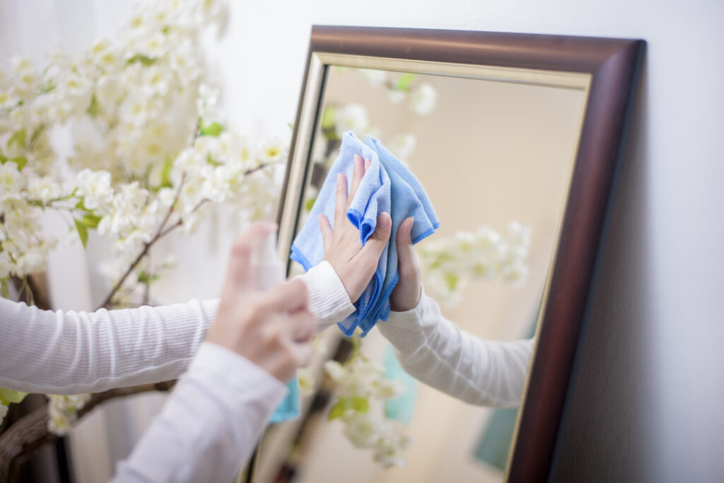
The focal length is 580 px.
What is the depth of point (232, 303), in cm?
46.4
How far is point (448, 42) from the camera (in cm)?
63.8
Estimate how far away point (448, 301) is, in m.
0.673
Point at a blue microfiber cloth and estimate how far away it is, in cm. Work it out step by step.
Location: (364, 215)
Opposite edges: (351, 334), (375, 140)
Size in the image = √((375 - 351)² + (334 - 140)²) = 195 px
True size ≈ 20.8 cm
Depth = focal length × true size / size in the image = 580 × 20.8 / 195 = 61.9 cm
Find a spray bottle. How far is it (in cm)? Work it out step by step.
Location: (266, 281)
Opposite edges: (265, 238), (290, 418)
Size in the image = √((290 - 265)² + (418 - 238)²) = 182 px
True size ≈ 15.4 cm
Depth = focal length × true size / size in the image = 580 × 15.4 / 182 = 49.1 cm
